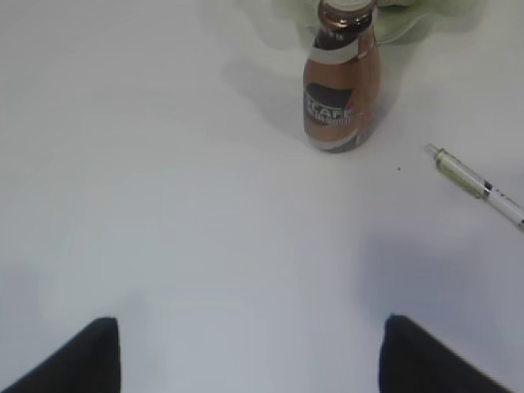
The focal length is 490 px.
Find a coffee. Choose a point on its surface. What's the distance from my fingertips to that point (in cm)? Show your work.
Where the fingertips would meet: at (249, 351), depth ≈ 12.0 cm
Coffee: at (341, 84), depth ≈ 35.0 cm
Forward = object depth − fingertip depth = 35.0 − 12.0 = 23.0 cm
Right of the fingertips ≈ 7.0 cm
Down from the fingertips ≈ -13.0 cm
Straight-line distance = √(forward² + right² + down²) = √(23.0² + 7.0² + (-13.0)²) = 27.3 cm
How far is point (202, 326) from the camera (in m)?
0.389
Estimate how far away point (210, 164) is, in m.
0.446
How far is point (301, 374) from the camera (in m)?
0.365
